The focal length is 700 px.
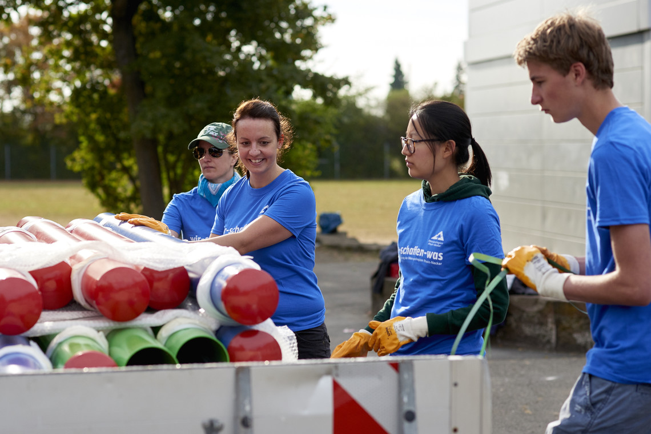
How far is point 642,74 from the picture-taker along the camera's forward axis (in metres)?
7.11

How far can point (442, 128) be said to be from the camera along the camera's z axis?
2.68 m

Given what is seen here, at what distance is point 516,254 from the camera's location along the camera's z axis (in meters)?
2.18

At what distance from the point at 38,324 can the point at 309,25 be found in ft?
39.5

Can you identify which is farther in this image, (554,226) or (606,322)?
(554,226)

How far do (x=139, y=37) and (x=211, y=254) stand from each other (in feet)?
39.7

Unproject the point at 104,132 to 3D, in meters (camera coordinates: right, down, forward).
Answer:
(-4.49, -1.72, 14.25)

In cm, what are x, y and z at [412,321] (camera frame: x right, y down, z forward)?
(32, 38, 258)

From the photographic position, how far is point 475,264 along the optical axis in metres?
2.23

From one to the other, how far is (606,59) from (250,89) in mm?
10234

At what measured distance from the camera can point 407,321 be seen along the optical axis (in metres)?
2.59

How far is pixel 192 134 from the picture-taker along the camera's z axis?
12664mm

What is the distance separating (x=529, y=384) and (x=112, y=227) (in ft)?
12.5

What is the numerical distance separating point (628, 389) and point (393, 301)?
115 cm

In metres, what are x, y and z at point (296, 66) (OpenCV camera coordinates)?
(-0.52, -2.70, 12.62)

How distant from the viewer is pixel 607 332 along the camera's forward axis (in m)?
2.08

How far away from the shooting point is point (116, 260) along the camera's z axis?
6.77 ft

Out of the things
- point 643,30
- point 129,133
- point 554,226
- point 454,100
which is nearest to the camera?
point 643,30

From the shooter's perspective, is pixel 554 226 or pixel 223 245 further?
pixel 554 226

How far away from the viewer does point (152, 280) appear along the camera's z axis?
2062 millimetres

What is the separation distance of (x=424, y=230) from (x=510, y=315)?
13.9 ft

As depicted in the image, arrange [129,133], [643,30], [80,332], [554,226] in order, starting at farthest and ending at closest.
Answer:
[129,133] → [554,226] → [643,30] → [80,332]

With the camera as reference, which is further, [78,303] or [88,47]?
[88,47]
